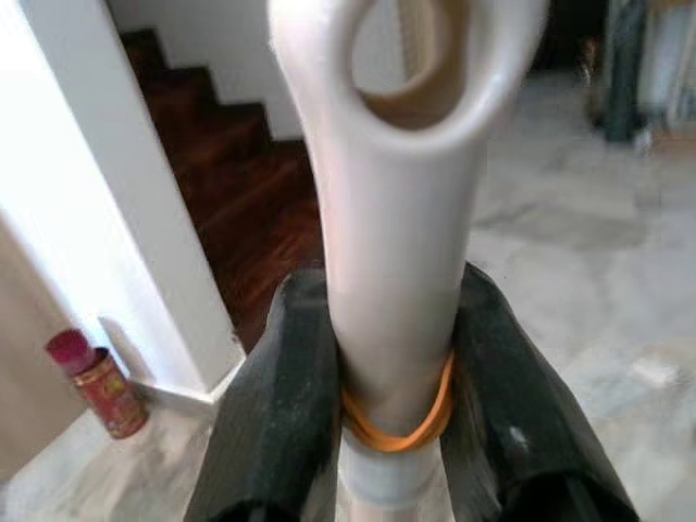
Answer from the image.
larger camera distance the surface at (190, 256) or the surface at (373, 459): the surface at (190, 256)
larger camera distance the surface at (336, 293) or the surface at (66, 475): the surface at (66, 475)
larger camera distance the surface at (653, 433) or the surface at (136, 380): the surface at (136, 380)
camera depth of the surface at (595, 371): 39.6 inches
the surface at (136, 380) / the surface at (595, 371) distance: 44.5 inches
